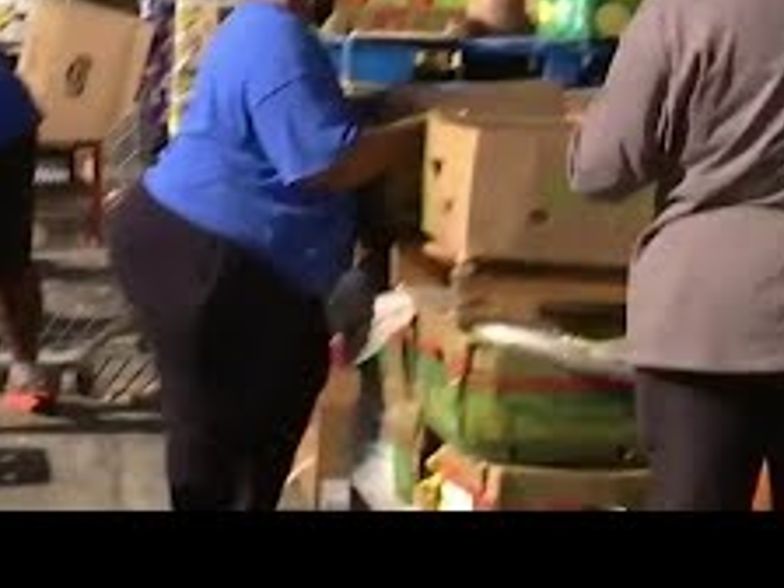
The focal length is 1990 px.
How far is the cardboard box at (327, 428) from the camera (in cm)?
492.4
